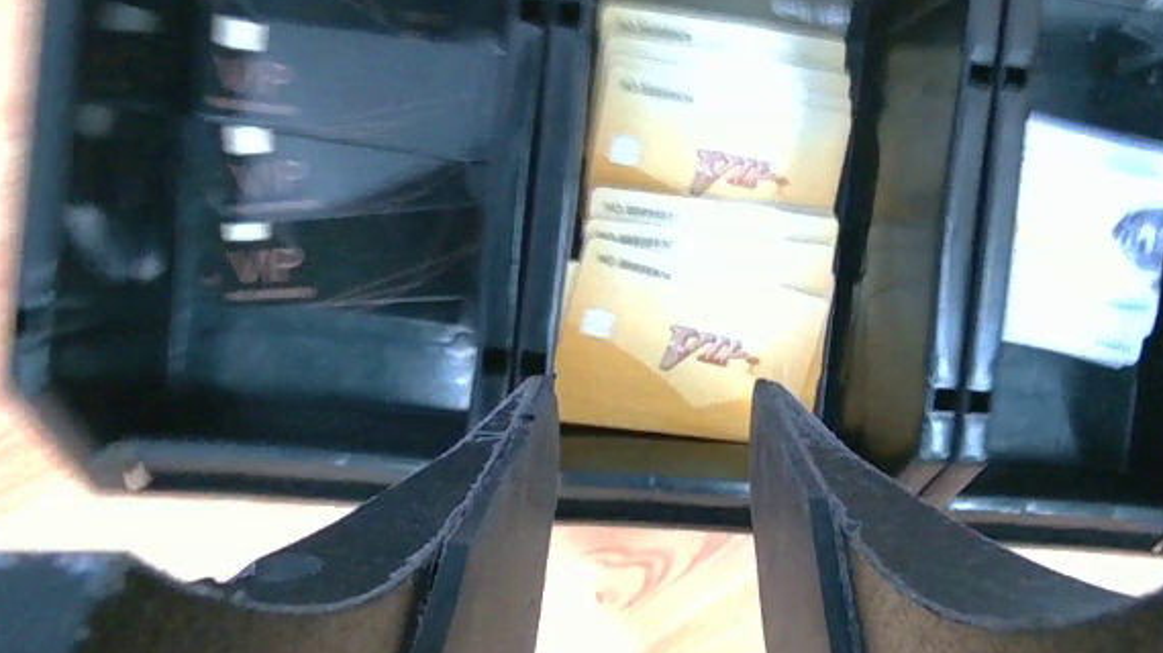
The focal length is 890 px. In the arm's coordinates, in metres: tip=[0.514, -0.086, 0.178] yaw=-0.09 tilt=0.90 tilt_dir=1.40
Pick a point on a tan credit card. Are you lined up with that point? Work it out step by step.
Tan credit card: pixel (672, 343)
Going straight down, the gripper lands at: (608, 344)
Gap right in the picture ≈ 0.022 m
Gap up in the picture ≈ 0.001 m
Picture right, in the arm's axes = (cos(yaw), sin(yaw)) = (cos(-0.09), sin(-0.09)) = (0.996, -0.090)
Picture up, in the arm's axes = (-sin(yaw), cos(yaw)) = (0.090, 0.996)
Move = gap right × picture right + gap up × picture up = 0.022 × (0.996, -0.090) + 0.001 × (0.090, 0.996) = (0.022, -0.001) m
New position = tip + move = (0.514, -0.086) + (0.022, -0.001) = (0.536, -0.087) m
Length of the move = √(0.022² + (-0.001)²) = 0.022 m
Lined up (within 0.02 m)? 0.022 ≥ 0.02, so no
